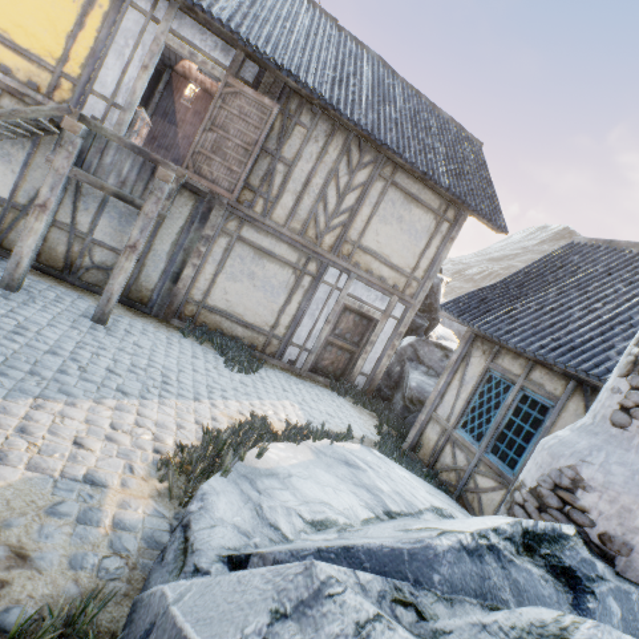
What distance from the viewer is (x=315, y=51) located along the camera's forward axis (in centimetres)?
995

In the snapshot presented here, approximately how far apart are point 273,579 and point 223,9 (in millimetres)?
9740

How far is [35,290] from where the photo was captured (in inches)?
307

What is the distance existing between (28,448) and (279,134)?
25.7 feet

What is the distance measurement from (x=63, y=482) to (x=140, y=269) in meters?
6.40

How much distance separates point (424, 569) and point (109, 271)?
8776 mm

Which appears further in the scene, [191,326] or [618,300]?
[191,326]

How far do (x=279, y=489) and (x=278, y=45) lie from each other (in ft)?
28.4

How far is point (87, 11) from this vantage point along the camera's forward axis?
26.5 feet

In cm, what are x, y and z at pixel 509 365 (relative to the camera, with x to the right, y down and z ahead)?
(341, 83, 738)

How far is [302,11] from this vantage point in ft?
35.5

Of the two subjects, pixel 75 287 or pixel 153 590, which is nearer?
pixel 153 590

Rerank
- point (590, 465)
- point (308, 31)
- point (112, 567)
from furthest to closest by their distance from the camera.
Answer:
1. point (308, 31)
2. point (590, 465)
3. point (112, 567)

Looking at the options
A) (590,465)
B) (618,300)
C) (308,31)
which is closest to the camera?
(590,465)

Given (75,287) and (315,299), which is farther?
(315,299)

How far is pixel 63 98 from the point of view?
832cm

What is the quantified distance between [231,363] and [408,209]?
5.83m

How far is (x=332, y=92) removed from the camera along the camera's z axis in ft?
30.7

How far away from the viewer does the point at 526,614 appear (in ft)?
7.62

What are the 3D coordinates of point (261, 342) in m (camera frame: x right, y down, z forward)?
(-1.40, 0.56, 10.59)

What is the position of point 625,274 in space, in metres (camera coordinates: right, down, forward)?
(5.74, -0.85, 7.64)

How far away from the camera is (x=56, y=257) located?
891 centimetres

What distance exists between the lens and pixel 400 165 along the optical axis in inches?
410
